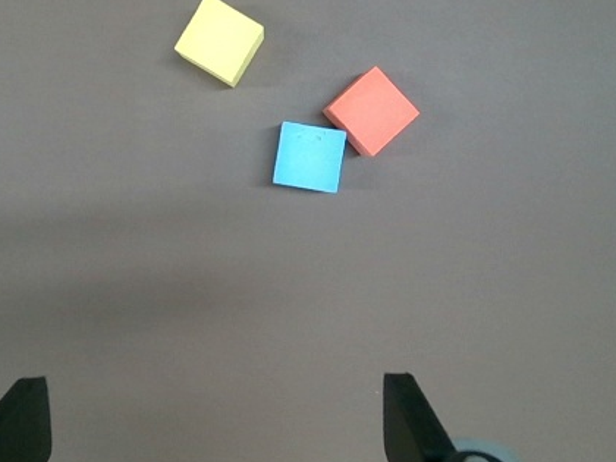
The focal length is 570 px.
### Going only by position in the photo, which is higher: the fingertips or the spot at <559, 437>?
The fingertips are higher in the photo.

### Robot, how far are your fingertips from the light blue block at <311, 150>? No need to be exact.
It's 38 cm.

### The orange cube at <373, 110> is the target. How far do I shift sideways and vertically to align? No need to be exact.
Move the gripper 12 cm to the right and 8 cm up.

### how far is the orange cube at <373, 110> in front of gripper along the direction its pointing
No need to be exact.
37 cm forward.

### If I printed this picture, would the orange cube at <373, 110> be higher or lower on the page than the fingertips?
In the picture, the orange cube at <373, 110> appears higher than the fingertips.

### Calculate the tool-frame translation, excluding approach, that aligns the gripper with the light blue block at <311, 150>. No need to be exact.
The alignment correction needed for the light blue block at <311, 150> in the gripper frame is 7 cm to the right and 4 cm up.

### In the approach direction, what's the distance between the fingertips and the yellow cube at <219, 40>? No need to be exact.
Approximately 38 cm.

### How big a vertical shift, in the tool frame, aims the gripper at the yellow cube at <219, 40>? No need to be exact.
A correction of 14 cm up.

